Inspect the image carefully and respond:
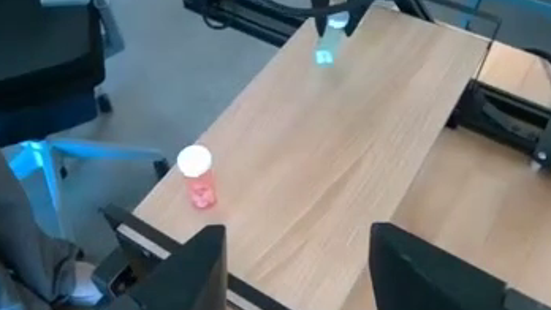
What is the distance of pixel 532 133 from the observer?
0.668 meters

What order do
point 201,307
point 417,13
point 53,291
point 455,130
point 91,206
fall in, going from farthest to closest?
point 91,206, point 53,291, point 455,130, point 417,13, point 201,307

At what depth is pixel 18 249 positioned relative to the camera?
1.074m

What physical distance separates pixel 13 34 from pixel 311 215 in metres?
0.876

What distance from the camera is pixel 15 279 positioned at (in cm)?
112.9

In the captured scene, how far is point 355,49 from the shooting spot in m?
0.581

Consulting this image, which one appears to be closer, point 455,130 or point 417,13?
point 417,13

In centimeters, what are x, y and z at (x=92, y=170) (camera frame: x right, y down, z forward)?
(-59.4, 4.9, 163.5)

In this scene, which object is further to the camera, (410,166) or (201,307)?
(410,166)

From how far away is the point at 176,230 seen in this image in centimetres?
44.0

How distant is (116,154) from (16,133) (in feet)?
1.612

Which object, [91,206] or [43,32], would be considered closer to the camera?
[43,32]

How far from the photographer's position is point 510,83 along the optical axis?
0.750 meters

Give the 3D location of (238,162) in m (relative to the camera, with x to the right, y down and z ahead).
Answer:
(-0.036, 0.007, 0.486)

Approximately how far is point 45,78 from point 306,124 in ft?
2.275

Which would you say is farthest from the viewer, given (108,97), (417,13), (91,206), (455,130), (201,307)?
(108,97)

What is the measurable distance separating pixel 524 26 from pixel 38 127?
5.866 ft

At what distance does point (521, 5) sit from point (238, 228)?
1.850m

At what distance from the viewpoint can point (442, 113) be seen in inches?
20.53

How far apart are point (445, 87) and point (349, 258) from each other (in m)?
0.228

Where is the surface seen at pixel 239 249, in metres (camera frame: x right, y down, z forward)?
(-0.030, 0.079, 0.430)

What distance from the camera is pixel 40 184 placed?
5.106ft

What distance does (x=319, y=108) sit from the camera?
20.80 inches
